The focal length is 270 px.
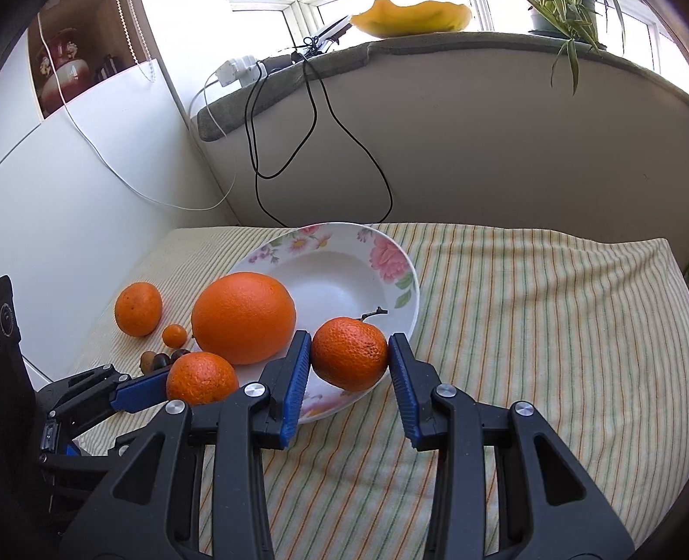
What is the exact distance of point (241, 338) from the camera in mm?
156

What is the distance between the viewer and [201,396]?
0.097 meters

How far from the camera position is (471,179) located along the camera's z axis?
0.369 m

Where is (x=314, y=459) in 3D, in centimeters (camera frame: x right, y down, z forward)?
(-1.8, 10.8, 13.5)

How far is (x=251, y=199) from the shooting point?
589mm

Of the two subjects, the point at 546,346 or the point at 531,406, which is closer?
the point at 531,406

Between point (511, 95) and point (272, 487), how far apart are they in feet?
1.568

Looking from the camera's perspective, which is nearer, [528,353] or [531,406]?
[531,406]

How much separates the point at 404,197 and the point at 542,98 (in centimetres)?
29.5

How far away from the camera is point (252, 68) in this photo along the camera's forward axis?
37.6 cm

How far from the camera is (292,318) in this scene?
0.181 metres

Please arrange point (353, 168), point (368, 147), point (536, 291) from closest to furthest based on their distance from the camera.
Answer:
1. point (536, 291)
2. point (368, 147)
3. point (353, 168)

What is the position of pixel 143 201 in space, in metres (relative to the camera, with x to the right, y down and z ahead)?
(-0.425, -0.161, 0.431)

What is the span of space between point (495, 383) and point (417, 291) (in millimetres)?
78

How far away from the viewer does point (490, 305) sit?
173mm

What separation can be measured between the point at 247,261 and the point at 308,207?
32.4cm

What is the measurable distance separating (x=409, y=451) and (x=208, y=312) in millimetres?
148

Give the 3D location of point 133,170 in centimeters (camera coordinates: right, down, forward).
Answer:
(-44.0, -22.3, 39.2)

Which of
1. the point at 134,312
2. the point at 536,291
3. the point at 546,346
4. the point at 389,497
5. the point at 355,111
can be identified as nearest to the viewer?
the point at 389,497

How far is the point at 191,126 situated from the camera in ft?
1.577

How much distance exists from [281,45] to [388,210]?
845mm

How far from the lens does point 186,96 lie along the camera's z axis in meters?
0.441

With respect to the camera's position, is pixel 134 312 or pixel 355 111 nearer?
pixel 134 312
